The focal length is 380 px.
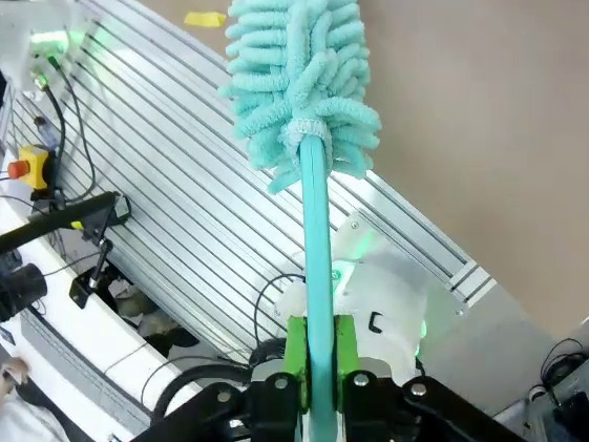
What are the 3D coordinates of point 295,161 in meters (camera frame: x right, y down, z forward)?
(0.000, -0.024, 0.153)

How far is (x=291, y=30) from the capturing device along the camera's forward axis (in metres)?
0.151

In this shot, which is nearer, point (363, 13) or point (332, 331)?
point (332, 331)

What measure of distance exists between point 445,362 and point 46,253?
1.308m

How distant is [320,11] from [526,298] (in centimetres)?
38.0

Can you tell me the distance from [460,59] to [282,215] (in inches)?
13.72

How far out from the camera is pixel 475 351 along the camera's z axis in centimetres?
121.3

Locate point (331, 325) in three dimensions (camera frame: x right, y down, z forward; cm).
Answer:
(1.3, 3.7, 12.9)

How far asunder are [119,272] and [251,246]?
32.4 centimetres

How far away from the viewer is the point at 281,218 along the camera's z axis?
1.909 ft

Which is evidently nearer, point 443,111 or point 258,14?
point 258,14

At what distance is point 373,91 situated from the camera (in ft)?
1.162

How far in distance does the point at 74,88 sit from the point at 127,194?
244 millimetres

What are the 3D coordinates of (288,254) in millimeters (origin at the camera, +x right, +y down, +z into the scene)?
(-10, 53, 599)

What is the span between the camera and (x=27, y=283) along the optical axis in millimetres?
641

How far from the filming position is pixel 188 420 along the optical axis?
8.9cm

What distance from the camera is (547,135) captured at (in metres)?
0.312

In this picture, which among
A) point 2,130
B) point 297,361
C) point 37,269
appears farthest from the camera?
point 2,130

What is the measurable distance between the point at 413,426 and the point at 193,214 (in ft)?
1.898

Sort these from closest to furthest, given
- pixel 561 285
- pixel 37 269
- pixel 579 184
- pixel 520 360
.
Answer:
pixel 579 184, pixel 561 285, pixel 37 269, pixel 520 360

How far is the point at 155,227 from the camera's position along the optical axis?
66.3 centimetres

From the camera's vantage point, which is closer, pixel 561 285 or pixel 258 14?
pixel 258 14

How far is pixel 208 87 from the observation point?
54.7 cm
